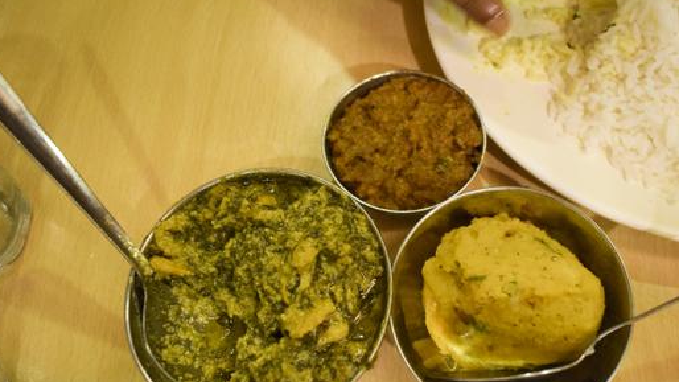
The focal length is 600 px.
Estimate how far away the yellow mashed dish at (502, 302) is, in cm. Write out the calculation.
Edge pixels: (421, 293), (604, 291)
True size: about 7.5 cm
Size in pixels = sqrt((604 - 421)^2 + (293 - 291)^2) = 183 px
Depth = focal length * true size / size in pixels = 600 * 7.5 / 183 = 24.6 cm
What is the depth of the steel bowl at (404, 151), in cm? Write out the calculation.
Edge pixels: (323, 142), (486, 142)
True size: about 8.1 cm
Size in pixels = 486 - 323 = 163 px
Depth = focal length * true size / size in pixels = 600 * 8.1 / 163 = 29.8 cm
